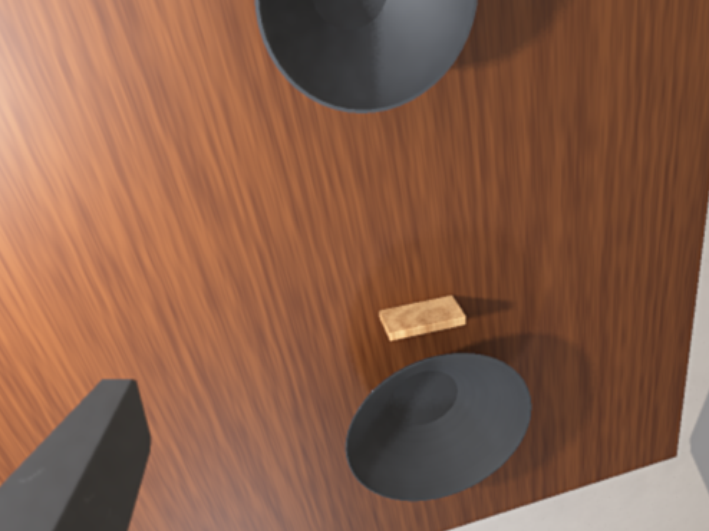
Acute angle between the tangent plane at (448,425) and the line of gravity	54°
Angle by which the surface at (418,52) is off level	55°
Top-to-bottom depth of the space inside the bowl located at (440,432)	4 centimetres
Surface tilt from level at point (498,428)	43°
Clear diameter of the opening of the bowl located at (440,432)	16 centimetres
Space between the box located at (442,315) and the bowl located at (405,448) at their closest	2 centimetres
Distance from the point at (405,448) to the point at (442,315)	15 centimetres
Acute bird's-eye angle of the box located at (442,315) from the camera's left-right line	6°
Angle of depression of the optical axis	58°
